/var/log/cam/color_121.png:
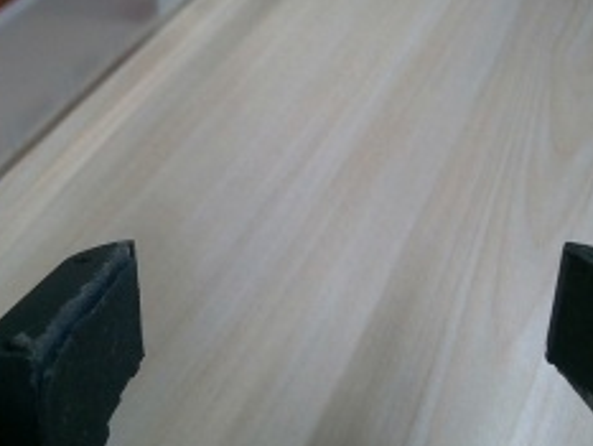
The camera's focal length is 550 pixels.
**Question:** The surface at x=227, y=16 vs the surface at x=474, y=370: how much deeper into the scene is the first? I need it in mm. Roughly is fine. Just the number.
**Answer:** 75

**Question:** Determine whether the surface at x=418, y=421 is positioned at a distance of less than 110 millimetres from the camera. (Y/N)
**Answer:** N

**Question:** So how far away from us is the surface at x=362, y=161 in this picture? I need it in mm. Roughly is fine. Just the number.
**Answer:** 191

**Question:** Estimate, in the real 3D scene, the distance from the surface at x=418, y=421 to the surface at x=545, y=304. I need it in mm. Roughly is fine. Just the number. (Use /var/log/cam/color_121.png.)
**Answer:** 57

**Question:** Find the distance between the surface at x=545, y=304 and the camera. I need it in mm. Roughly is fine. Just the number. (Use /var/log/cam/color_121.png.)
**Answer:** 166

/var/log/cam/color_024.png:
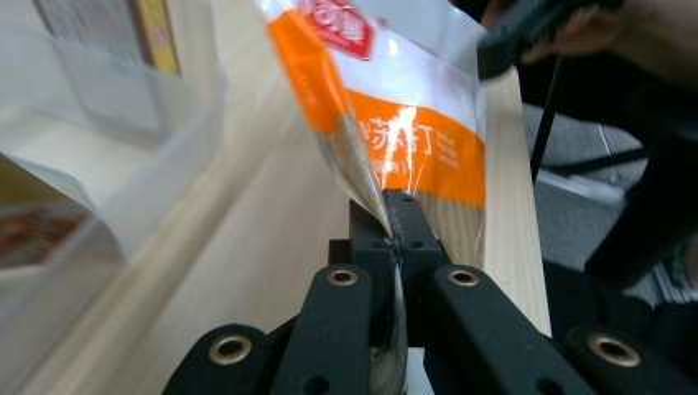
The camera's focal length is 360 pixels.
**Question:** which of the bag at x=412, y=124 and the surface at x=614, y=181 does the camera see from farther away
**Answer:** surface at x=614, y=181

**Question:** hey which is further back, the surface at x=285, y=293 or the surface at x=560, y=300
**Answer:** surface at x=560, y=300

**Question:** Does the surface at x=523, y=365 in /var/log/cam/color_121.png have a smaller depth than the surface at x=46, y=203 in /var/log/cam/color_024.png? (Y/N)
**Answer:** N

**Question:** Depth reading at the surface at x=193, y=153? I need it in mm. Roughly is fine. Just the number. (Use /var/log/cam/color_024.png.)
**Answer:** 200

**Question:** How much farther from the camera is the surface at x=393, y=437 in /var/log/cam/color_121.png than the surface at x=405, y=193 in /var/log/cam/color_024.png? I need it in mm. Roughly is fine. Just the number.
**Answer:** 20

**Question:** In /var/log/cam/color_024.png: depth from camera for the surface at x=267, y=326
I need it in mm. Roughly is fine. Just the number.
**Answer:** 173

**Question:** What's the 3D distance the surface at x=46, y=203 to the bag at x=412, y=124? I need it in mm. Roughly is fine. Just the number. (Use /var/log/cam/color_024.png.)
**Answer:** 122

